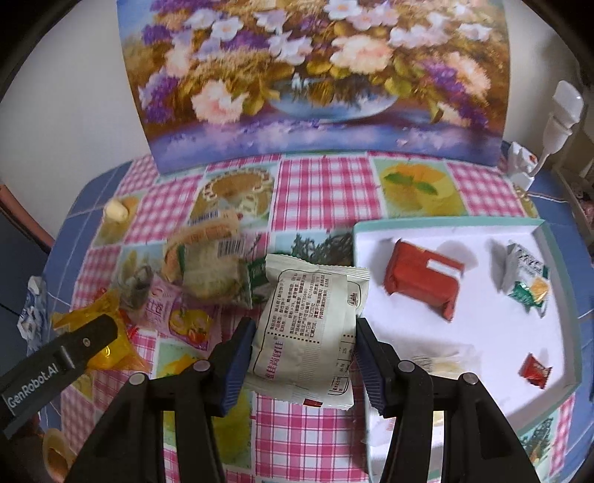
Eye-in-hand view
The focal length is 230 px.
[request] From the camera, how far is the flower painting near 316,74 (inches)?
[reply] The flower painting near 316,74 sits about 8.5 inches away.
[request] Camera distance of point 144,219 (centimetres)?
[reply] It's roughly 29.3 centimetres from the lens.
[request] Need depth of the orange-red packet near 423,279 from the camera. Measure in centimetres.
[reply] Its depth is about 17.0 centimetres.
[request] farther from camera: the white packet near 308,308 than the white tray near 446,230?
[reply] No
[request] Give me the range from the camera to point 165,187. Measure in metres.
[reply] It's 0.318 metres away.
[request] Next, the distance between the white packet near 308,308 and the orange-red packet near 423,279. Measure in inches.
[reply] I'd say 4.5 inches.
